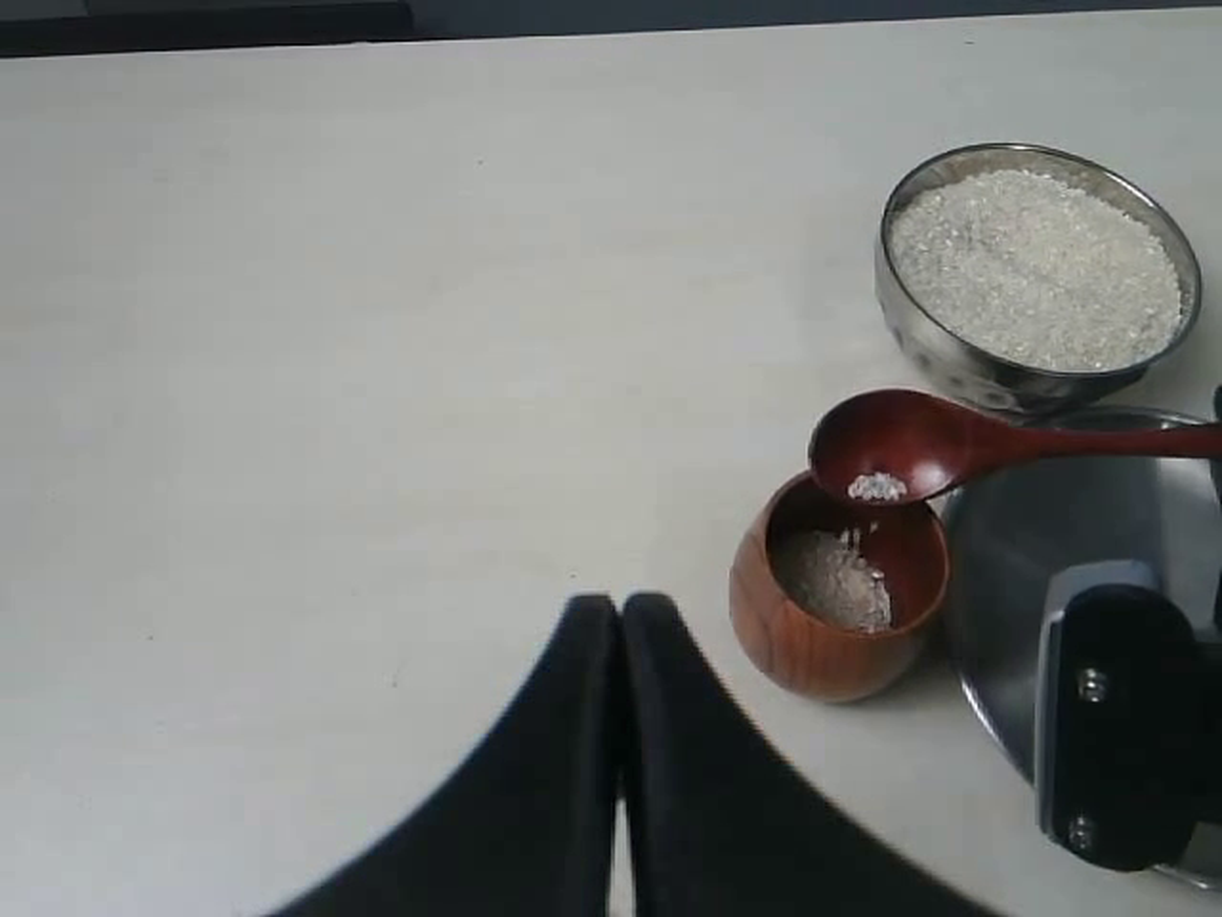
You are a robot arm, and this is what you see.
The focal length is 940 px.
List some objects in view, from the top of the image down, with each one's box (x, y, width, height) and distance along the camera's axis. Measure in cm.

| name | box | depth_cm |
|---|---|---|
| metal bowl | [874, 143, 327, 272] | 40.7 |
| gray metal plate | [945, 407, 277, 479] | 40.8 |
| brown wooden cup | [729, 472, 222, 229] | 32.8 |

